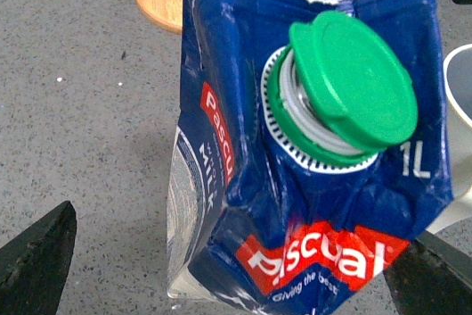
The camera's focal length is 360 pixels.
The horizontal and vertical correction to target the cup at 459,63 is 16.4 cm to the right and 0.3 cm up.
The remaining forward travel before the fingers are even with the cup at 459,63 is 14.5 cm.
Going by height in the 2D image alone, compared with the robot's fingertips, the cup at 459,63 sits higher.
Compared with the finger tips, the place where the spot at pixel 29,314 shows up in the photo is lower.
